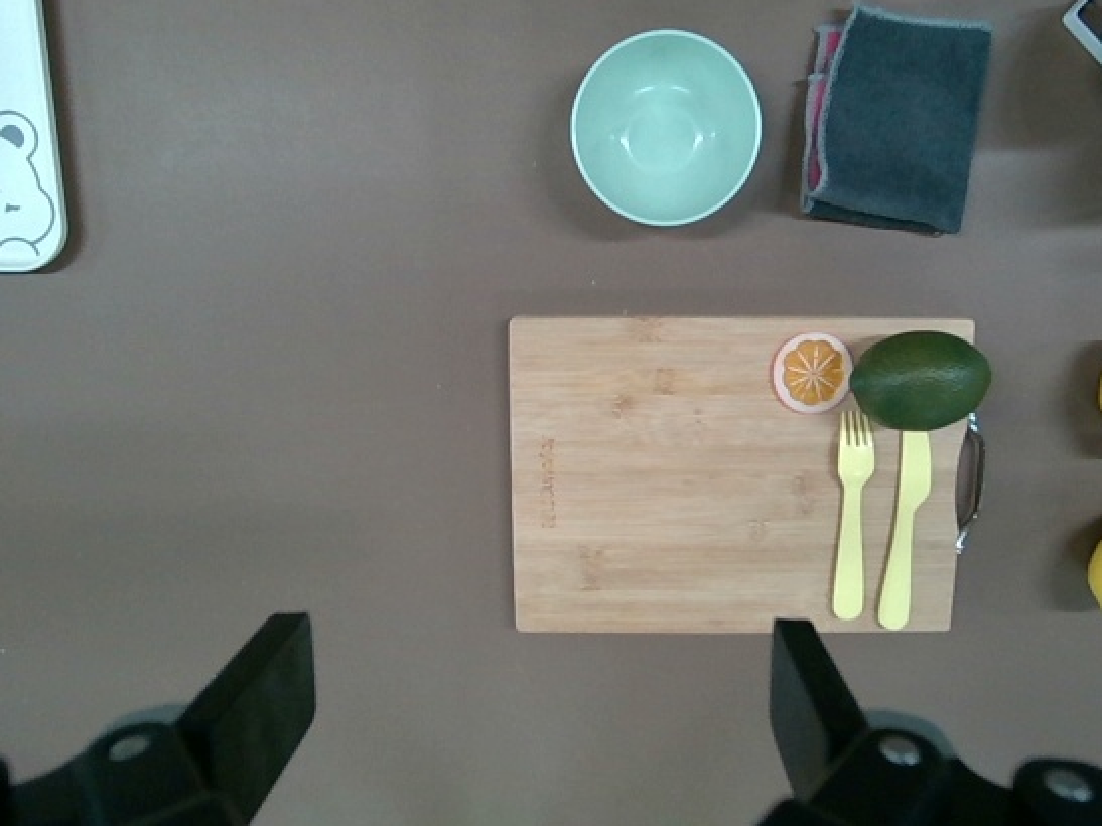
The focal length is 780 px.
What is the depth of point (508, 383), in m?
0.571
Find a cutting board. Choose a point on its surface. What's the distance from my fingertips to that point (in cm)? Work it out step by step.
Where the fingertips would meet: pixel (550, 637), depth ~ 16.4 cm
Cutting board: pixel (673, 496), depth ~ 56.9 cm
Ahead = object depth - fingertip depth = 56.9 - 16.4 = 40.5 cm
Right of the fingertips ~ 6.4 cm
Down from the fingertips ~ 4.5 cm
Total distance = sqrt(ahead**2 + right**2 + down**2) = sqrt(40.5**2 + 6.4**2 + 4.5**2) = 41.2 cm
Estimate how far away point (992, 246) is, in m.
0.553
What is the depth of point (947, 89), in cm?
52.1
